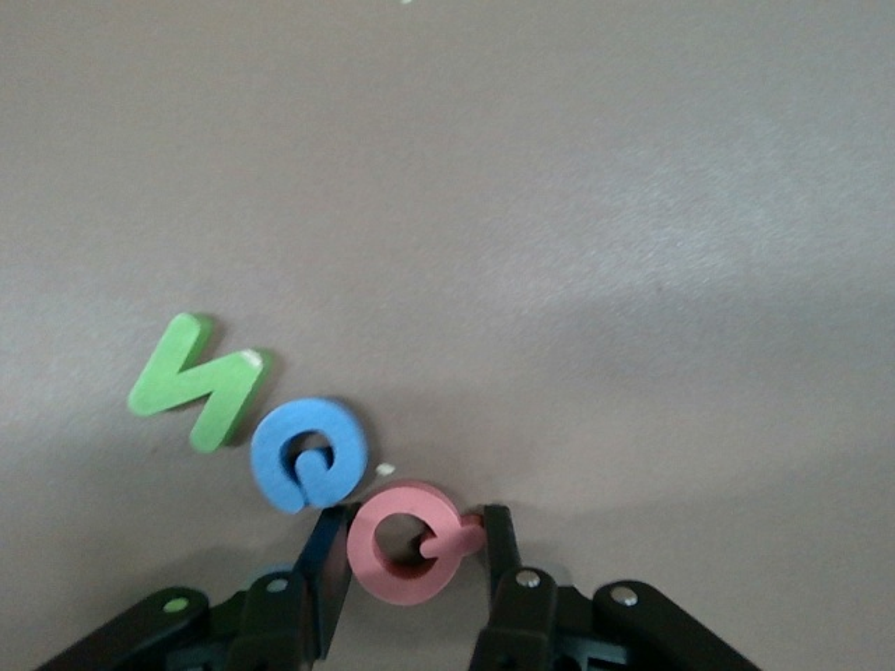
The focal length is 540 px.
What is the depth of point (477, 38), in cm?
16.0
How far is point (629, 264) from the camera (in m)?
0.159
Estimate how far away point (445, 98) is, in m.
0.160
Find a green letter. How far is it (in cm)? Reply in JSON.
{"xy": [172, 380], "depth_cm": 15.1}
